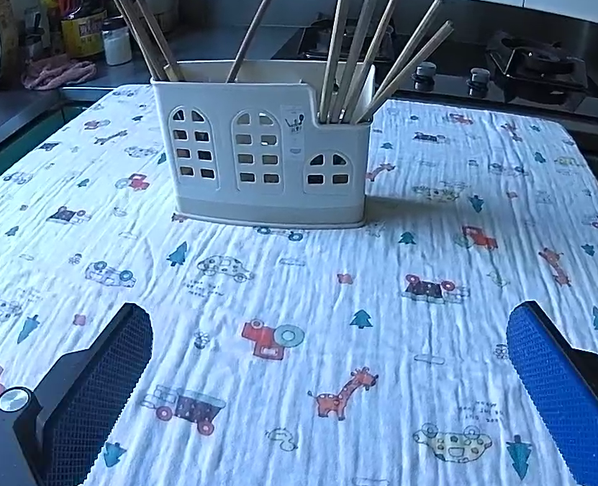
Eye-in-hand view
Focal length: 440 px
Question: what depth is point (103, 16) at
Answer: 91.0 cm

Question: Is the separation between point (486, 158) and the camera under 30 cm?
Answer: No

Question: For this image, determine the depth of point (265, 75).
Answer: 39.7 cm

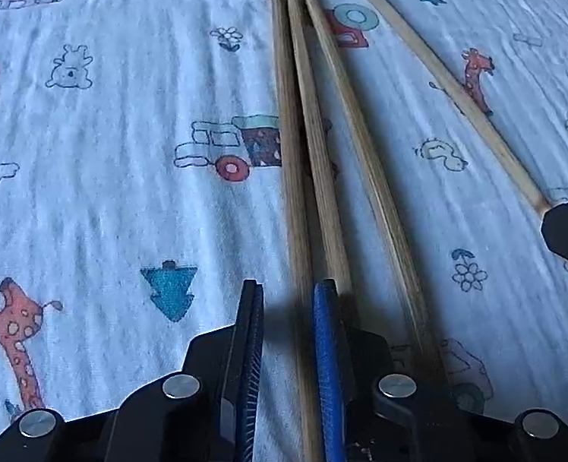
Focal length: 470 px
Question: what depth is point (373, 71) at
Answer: 19.1 cm

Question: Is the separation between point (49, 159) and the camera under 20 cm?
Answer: Yes

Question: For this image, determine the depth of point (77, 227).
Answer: 14.0 cm

